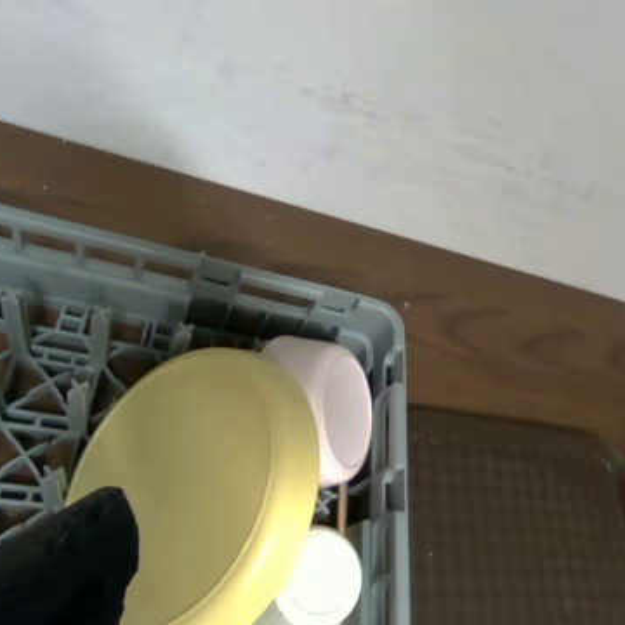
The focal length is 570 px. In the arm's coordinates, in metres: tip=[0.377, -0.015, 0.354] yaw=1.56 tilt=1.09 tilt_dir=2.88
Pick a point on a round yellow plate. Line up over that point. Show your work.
Round yellow plate: at (205, 441)
Spot straight below the gripper: below the image
Error right in the image ≈ 0.002 m
Error up in the image ≈ 0.088 m
Image right, in the arm's axes = (cos(yaw), sin(yaw)) = (cos(1.56), sin(1.56)) = (0.011, 1.000)
Image up, in the arm's axes = (-sin(yaw), cos(yaw)) = (-1.000, 0.011)
Move = error right · image right + error up · image up = 0.002 · (0.011, 1.000) + 0.088 · (-1.000, 0.011) = (-0.088, 0.003) m
Target = tip + move = (0.377, -0.015) + (-0.088, 0.003) = (0.289, -0.012) m
Distance to move = √((-0.088)² + 0.003²) = 0.088 m
Lined up before the move (within 0.02 m)? 0.088 ≥ 0.02, so no
